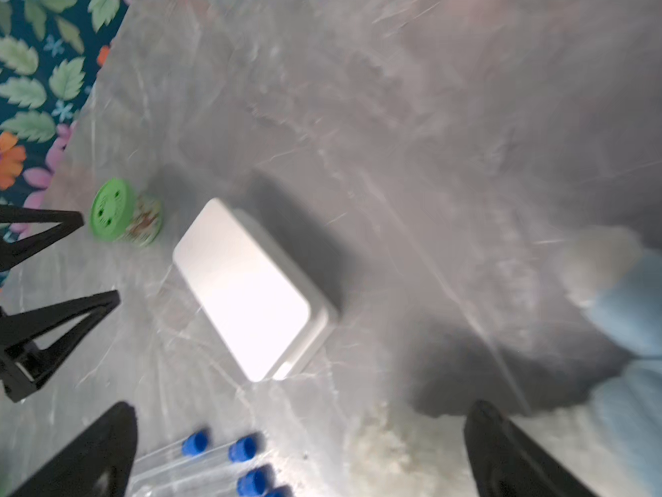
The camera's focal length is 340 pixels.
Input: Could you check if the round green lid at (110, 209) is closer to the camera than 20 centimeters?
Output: No
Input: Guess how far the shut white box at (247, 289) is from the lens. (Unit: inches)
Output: 9.8 inches
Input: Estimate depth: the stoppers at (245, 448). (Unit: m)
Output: 0.273 meters
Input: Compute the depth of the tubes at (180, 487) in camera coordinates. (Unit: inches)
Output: 11.8 inches
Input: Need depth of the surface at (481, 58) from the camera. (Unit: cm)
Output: 27.4 centimeters
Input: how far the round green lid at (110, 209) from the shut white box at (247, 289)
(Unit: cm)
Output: 22.5 centimeters
